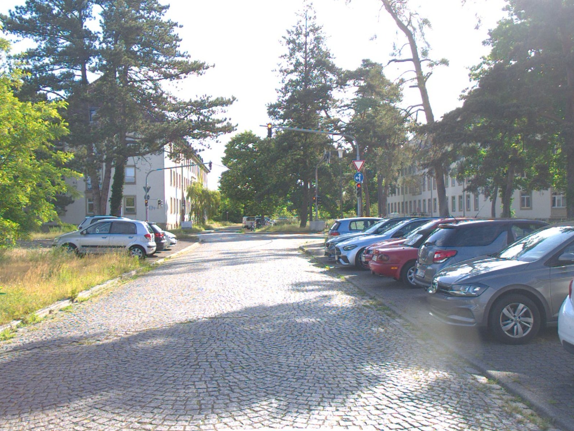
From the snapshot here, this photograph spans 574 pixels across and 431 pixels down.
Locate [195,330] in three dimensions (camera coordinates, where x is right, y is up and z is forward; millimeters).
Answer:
(-1242, -1482, 7890)

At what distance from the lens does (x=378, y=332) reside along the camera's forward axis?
7.96 meters

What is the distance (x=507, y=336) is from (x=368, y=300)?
4.30 meters

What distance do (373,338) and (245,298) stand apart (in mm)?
4165

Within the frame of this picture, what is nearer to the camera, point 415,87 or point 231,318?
point 231,318

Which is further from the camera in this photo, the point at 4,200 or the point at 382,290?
the point at 4,200

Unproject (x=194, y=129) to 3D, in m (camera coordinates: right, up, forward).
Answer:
(-6.43, 5.67, 40.51)

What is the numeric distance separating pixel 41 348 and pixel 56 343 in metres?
0.29

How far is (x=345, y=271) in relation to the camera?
56.5 ft

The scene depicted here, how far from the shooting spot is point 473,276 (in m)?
7.69

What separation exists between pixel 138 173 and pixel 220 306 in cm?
6245

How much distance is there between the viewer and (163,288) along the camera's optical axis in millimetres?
13002

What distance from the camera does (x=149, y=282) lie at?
1466 centimetres

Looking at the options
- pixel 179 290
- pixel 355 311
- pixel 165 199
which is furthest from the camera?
pixel 165 199

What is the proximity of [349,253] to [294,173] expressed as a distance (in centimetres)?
4678

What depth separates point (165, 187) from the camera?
7042 cm

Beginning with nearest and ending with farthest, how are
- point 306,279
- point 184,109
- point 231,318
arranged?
1. point 231,318
2. point 306,279
3. point 184,109

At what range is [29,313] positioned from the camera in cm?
951

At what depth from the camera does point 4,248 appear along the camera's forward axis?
66.7 ft

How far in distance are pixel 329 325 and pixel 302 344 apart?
1305 mm

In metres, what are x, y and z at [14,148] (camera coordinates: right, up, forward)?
(-9.23, 2.15, 19.62)

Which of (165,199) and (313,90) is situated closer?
(313,90)

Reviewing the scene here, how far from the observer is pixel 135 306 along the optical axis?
34.6 ft
